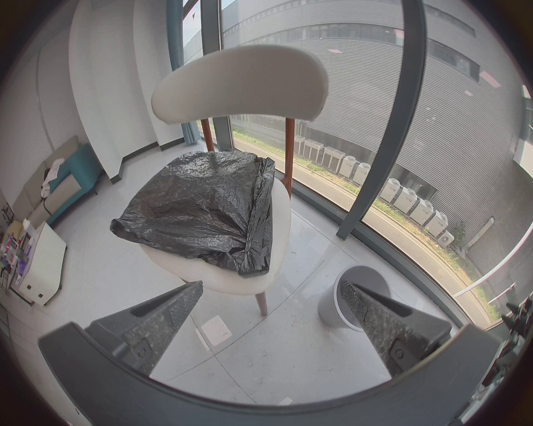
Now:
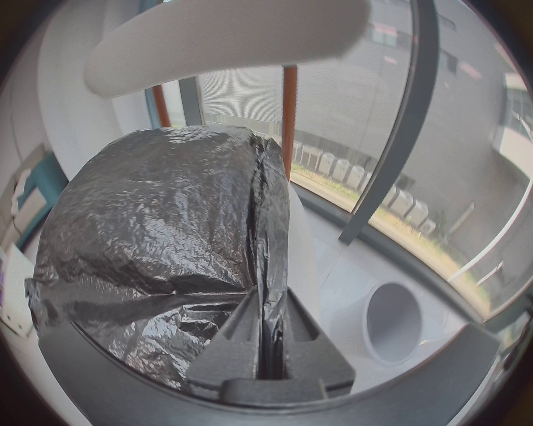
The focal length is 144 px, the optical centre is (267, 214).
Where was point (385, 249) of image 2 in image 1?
[376, 247]
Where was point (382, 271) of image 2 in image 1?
[372, 266]
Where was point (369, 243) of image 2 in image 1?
[363, 240]
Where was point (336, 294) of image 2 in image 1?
[327, 277]
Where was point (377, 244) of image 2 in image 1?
[370, 242]
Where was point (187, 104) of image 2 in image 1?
hidden
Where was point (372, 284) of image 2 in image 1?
hidden
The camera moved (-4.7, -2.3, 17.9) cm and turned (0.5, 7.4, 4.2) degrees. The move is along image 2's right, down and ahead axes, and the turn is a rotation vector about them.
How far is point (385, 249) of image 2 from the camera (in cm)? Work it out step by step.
Same point in image 1: (376, 247)
Lens distortion: too large to triangulate
Estimated depth ≈ 58.5 cm
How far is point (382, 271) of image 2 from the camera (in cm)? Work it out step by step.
Same point in image 1: (372, 266)
Lens distortion: too large to triangulate
Estimated depth ≈ 55.1 cm
